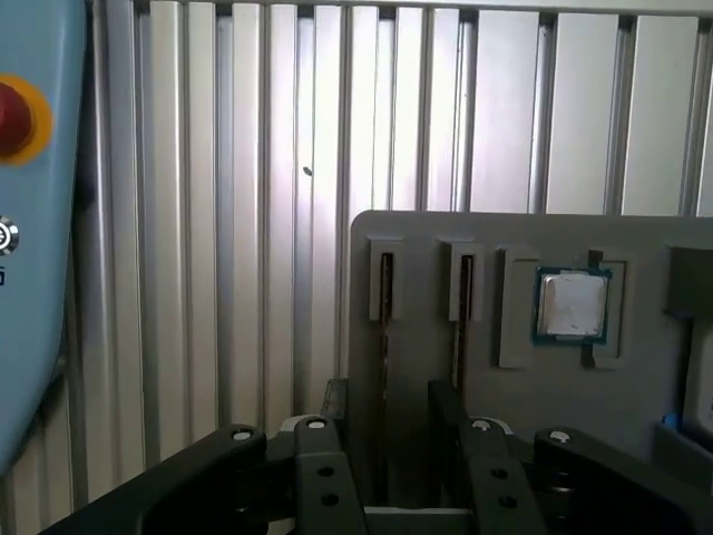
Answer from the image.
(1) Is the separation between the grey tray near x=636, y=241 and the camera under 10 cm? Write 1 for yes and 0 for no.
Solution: 0
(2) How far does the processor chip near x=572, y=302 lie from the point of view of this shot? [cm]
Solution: 20.8 cm.
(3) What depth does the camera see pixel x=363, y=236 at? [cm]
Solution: 21.5 cm.
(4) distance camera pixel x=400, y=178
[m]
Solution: 0.221 m.
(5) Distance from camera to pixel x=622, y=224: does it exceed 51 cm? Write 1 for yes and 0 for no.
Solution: 0
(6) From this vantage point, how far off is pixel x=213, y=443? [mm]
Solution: 102 mm.
